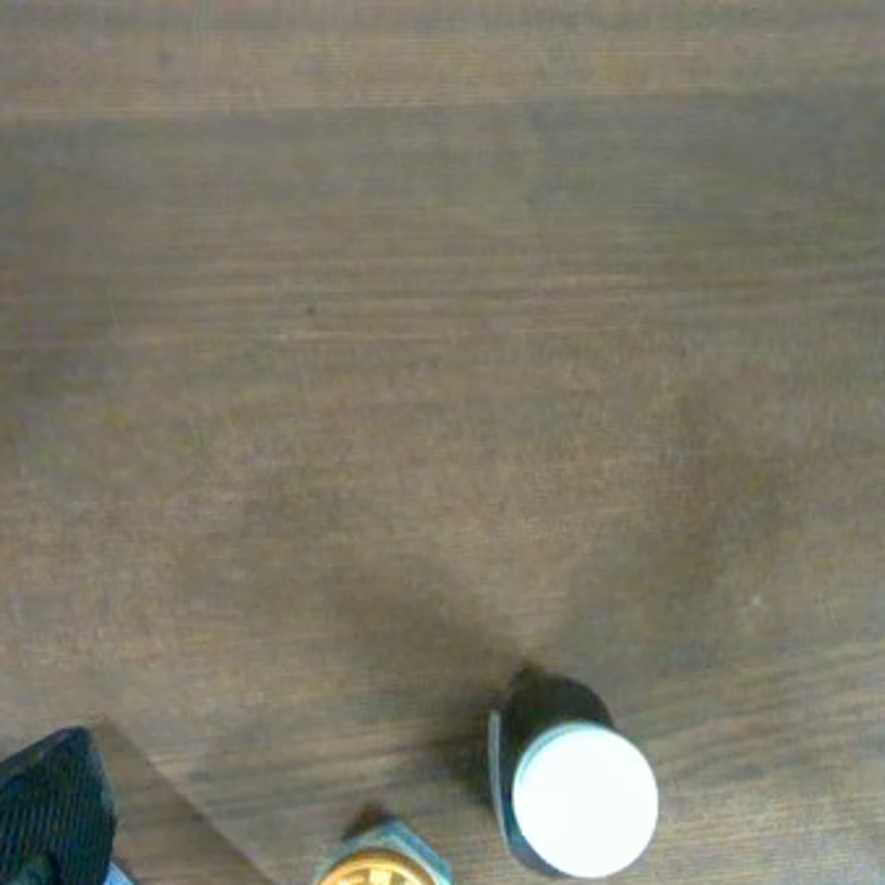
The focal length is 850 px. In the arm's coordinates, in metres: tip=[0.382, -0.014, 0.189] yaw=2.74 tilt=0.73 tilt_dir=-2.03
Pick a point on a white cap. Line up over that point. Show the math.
White cap: pixel (583, 787)
Where the gripper would land: (482, 732)
Offset right in the image ≈ 0.020 m
Offset up in the image ≈ -0.008 m
Image right, in the arm's axes = (cos(yaw), sin(yaw)) = (cos(2.74), sin(2.74)) = (-0.920, 0.391)
Image up, in the arm's axes = (-sin(yaw), cos(yaw)) = (-0.391, -0.920)
Move = offset right × image right + offset up × image up = 0.020 × (-0.920, 0.391) + (-0.008) × (-0.391, -0.920) = (-0.015, 0.015) m
New position = tip + move = (0.382, -0.014) + (-0.015, 0.015) = (0.367, 0.001) m
Distance to move = √((-0.015)² + 0.015²) = 0.021 m
Lined up before moving (within 0.02 m)? 0.021 ≥ 0.02, so no
